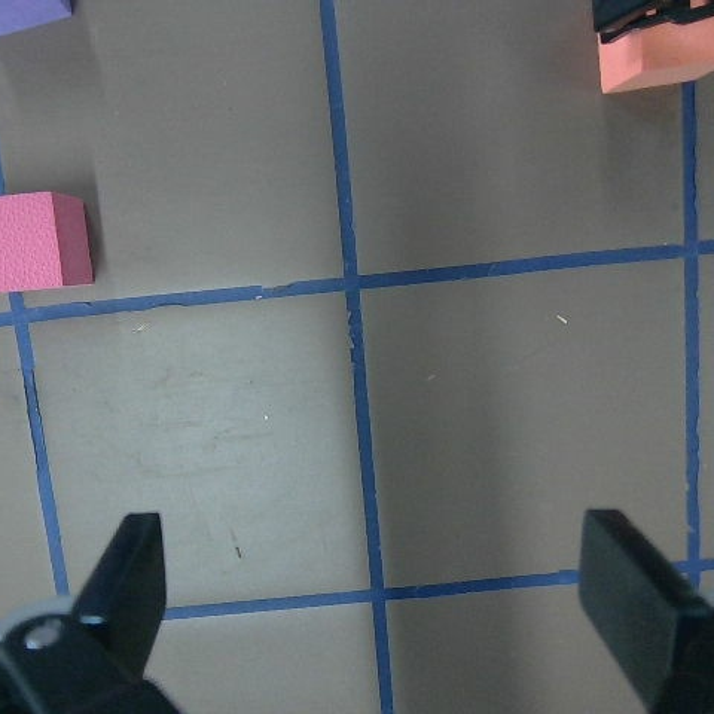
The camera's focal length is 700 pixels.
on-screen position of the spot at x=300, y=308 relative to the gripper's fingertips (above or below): above
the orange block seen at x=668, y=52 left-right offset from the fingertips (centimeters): 18.8 right
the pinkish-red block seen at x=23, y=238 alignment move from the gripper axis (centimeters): 20.4 left; 5.2 up
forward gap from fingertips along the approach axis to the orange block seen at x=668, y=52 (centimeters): 29.6
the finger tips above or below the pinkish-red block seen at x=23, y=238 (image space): below
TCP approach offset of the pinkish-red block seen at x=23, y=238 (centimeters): 28.6
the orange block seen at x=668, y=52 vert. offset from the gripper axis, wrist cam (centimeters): 16.1 up
